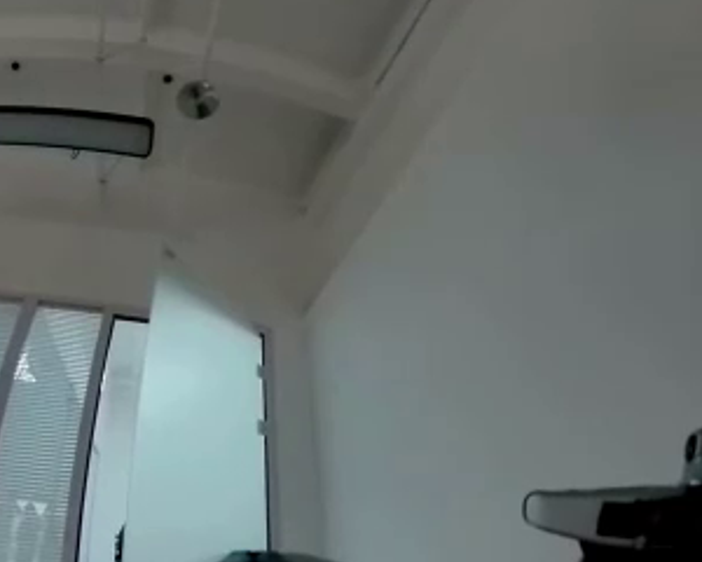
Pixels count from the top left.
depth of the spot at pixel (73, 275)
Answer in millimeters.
1651 mm
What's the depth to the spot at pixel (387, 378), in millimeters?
1352 mm
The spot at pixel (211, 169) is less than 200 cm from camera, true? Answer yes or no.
no
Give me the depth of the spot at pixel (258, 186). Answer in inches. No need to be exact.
116 in
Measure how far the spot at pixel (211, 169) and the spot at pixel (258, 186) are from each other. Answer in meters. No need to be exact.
0.41 m
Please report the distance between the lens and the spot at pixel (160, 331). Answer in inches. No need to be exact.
44 in
